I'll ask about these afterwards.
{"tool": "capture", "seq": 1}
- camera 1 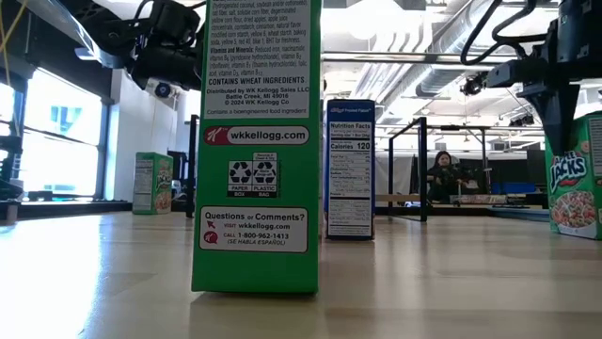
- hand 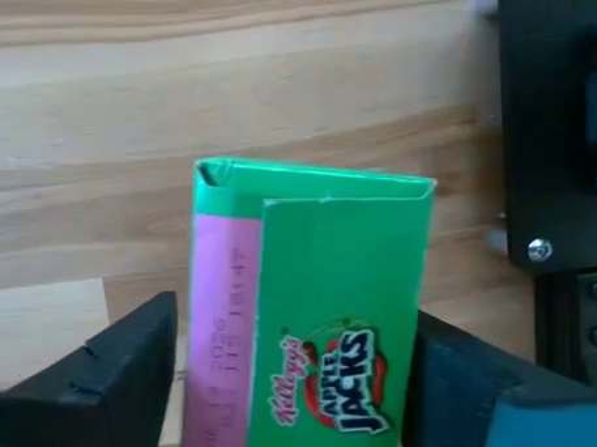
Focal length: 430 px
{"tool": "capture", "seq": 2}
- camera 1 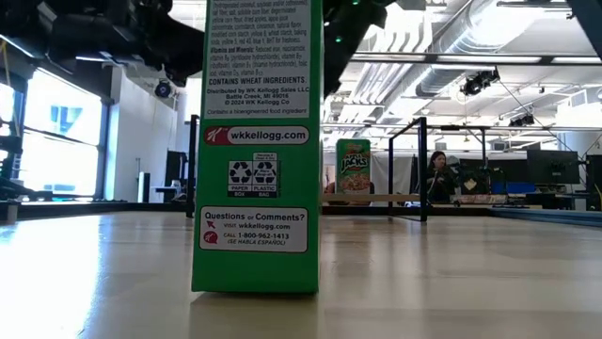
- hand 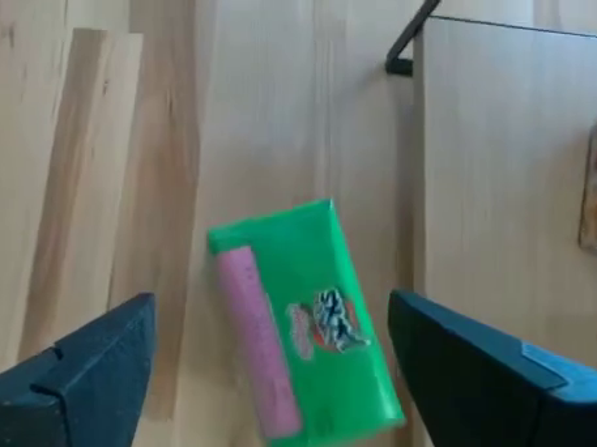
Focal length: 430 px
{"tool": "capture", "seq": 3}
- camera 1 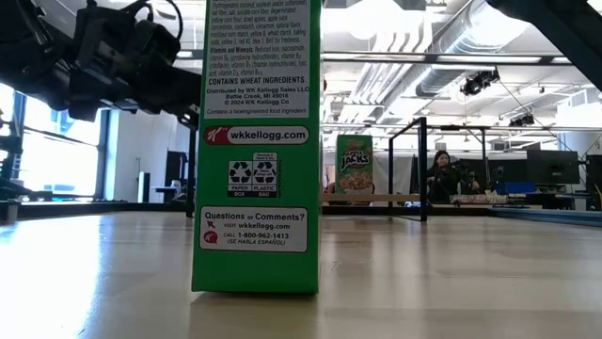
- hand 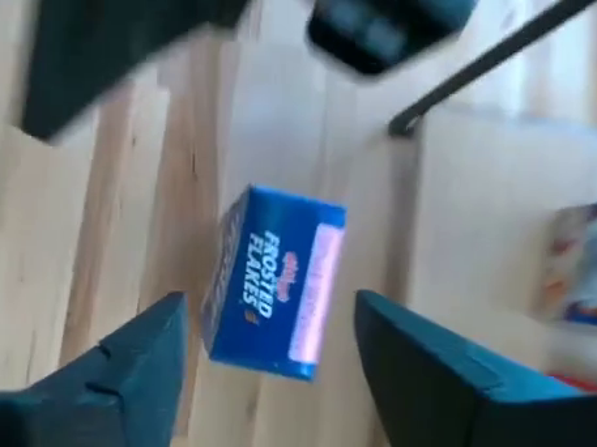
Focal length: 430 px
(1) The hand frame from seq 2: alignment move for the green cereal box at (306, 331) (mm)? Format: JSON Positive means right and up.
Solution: {"right_mm": 13, "up_mm": -25}
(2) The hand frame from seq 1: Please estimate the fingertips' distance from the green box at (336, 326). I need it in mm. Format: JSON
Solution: {"answer_mm": 41}
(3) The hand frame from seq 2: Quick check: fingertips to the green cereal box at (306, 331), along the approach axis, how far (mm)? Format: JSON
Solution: {"answer_mm": 28}
